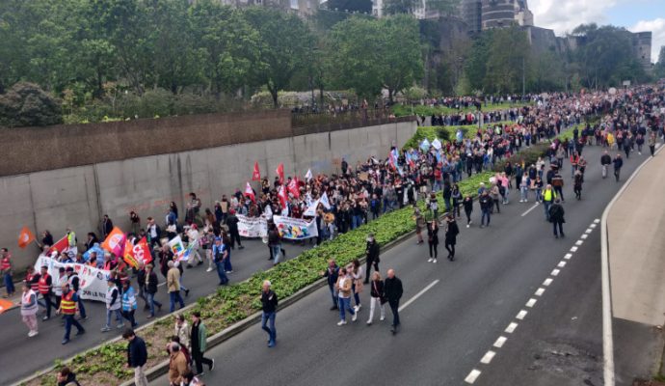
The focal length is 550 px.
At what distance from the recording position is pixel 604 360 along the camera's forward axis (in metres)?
11.6

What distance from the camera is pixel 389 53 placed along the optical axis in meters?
56.6

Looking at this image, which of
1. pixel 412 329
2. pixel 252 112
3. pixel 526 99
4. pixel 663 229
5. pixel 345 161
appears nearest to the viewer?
pixel 412 329

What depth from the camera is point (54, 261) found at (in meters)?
17.7

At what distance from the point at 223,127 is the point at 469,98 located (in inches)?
1799

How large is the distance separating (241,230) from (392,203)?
7900 millimetres

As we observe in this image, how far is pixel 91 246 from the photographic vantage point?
2020cm

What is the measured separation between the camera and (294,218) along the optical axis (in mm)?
22625

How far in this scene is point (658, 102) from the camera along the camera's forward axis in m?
66.5

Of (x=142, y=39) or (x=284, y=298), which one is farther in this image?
(x=142, y=39)

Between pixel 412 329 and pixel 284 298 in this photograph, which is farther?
pixel 284 298

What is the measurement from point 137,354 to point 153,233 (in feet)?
39.3

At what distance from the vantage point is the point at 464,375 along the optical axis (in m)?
11.2

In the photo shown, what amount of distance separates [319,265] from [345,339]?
5.67 metres

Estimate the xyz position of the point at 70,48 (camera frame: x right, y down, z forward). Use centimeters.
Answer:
(-1458, -803, 3048)

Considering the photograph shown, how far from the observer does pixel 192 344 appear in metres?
12.0

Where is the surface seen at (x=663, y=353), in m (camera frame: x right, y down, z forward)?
(7.11, 3.45, 11.75)

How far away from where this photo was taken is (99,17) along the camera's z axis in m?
30.5

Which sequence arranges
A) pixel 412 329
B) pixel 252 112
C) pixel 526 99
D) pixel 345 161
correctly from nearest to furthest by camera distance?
pixel 412 329, pixel 252 112, pixel 345 161, pixel 526 99

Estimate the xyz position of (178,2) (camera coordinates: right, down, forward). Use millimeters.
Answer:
(-10118, -12528, 36000)

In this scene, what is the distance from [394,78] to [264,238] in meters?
40.1

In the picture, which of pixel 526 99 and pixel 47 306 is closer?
pixel 47 306

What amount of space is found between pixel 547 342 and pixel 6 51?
29235mm
